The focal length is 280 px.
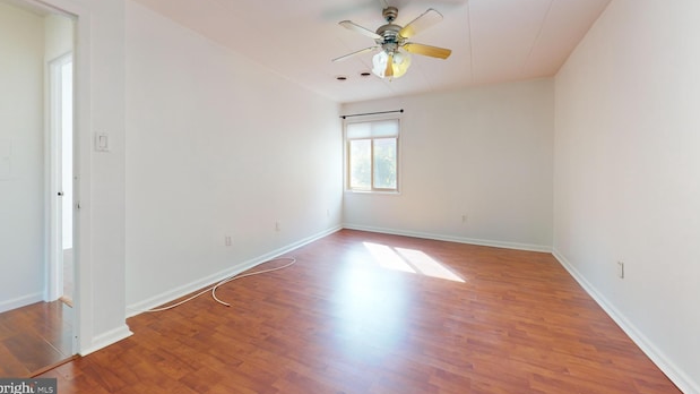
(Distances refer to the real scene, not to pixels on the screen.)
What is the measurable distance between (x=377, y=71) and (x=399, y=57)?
238mm

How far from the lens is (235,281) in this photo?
9.97 ft

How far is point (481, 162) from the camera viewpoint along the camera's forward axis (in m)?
4.51

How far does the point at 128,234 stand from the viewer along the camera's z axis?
7.43 feet

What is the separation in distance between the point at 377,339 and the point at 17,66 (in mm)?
3638

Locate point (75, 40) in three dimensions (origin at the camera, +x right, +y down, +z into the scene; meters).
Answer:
(-1.70, -0.97, 1.77)

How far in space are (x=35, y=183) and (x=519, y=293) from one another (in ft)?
14.8

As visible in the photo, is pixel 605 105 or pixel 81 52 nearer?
pixel 81 52

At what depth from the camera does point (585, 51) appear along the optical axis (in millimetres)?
2767

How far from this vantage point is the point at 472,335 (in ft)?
6.66

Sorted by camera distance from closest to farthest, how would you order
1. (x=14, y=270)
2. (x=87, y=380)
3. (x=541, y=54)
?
(x=87, y=380)
(x=14, y=270)
(x=541, y=54)

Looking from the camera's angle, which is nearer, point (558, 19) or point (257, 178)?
point (558, 19)

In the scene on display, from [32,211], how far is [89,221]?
1279mm

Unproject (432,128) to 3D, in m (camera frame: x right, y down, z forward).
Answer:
(1.41, -1.17, 4.83)

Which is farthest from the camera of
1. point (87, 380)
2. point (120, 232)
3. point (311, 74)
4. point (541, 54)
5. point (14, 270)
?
point (311, 74)

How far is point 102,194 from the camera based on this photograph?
74.7 inches

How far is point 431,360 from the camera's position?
1.76 meters

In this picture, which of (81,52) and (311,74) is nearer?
(81,52)

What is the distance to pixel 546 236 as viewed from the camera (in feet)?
13.5

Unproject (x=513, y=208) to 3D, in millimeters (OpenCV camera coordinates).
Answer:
(2507, 180, 4316)

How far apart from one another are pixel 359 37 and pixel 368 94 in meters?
2.15

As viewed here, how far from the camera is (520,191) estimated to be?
14.0 feet

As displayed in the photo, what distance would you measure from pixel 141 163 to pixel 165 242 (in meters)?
0.71
